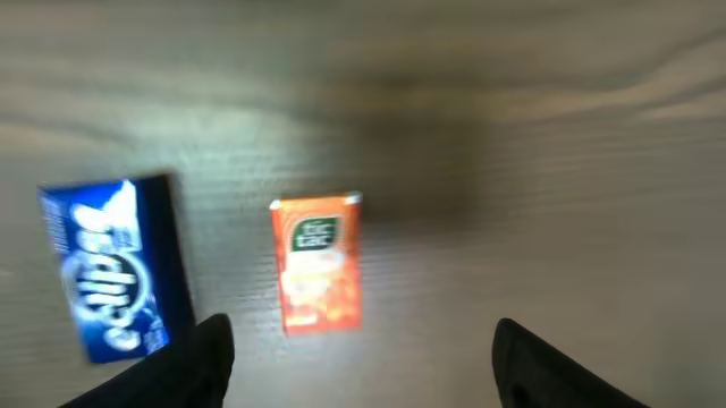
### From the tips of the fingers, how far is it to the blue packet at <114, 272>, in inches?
4.3 in, roughly.

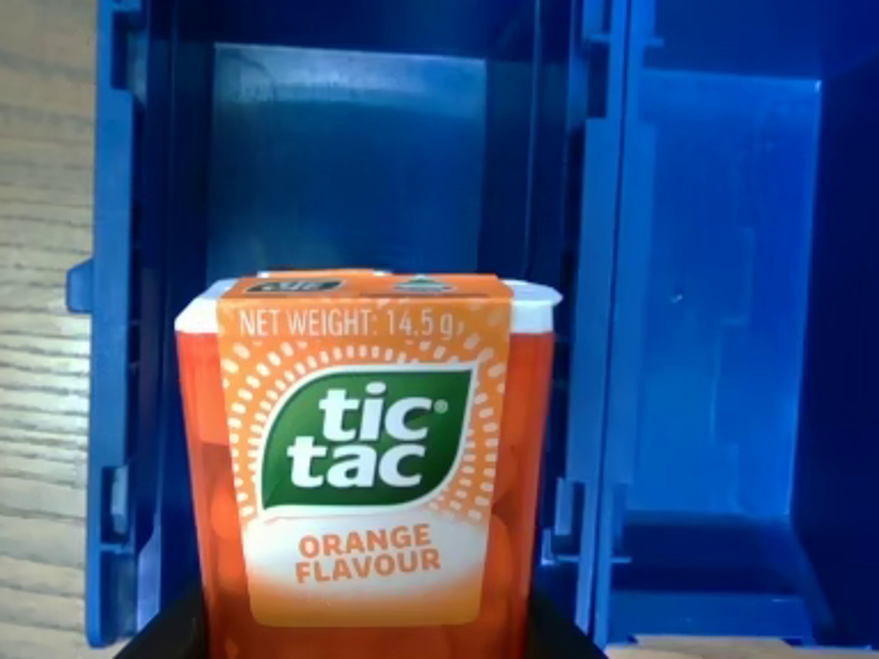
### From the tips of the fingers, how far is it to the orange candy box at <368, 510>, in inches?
1.3 in, roughly.

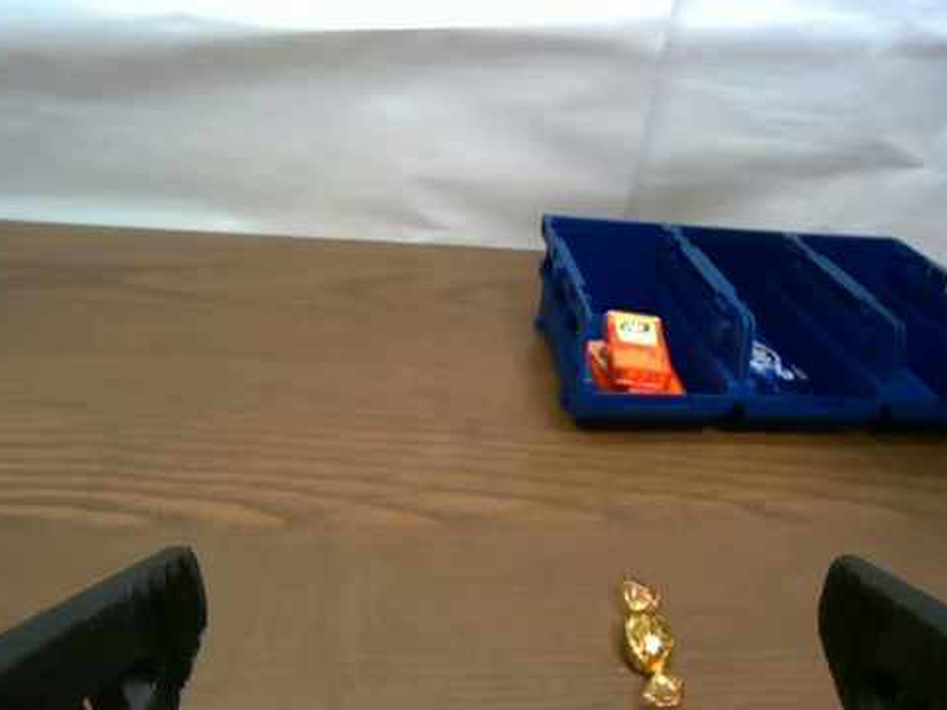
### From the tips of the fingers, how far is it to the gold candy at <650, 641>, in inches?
7.8 in, roughly.

